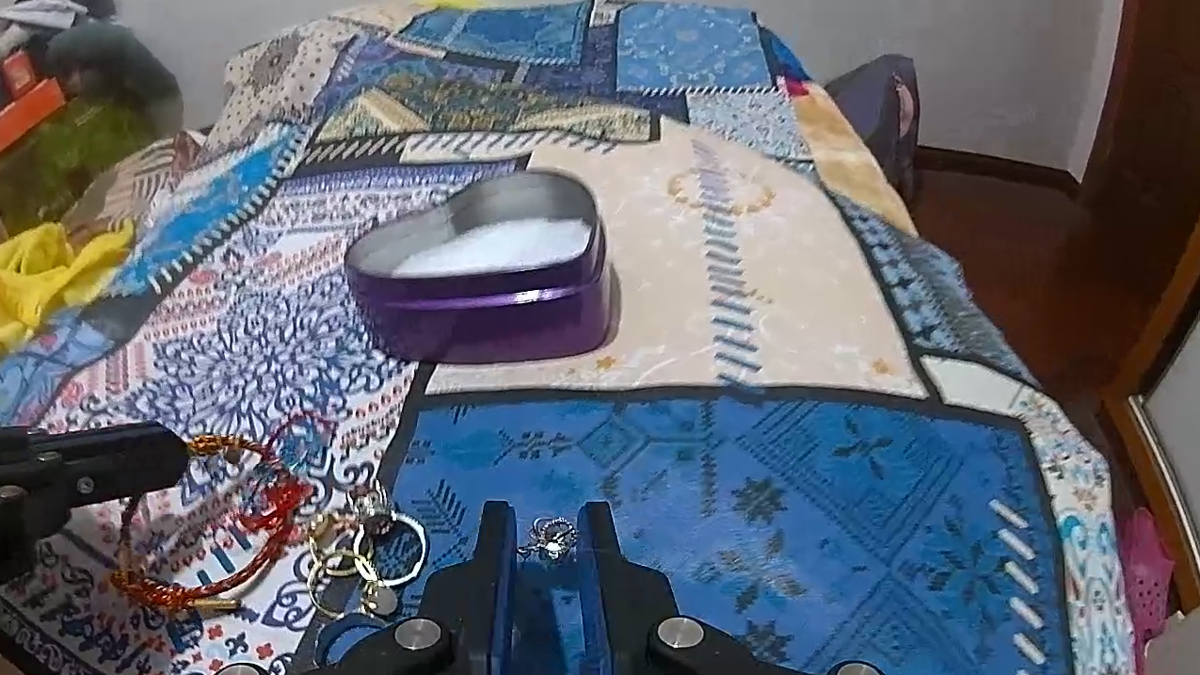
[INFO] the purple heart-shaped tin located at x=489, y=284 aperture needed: 8.9 cm
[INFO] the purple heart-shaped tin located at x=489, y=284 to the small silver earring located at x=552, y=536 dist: 8.0 cm
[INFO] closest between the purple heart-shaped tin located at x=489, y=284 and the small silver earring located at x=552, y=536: The small silver earring
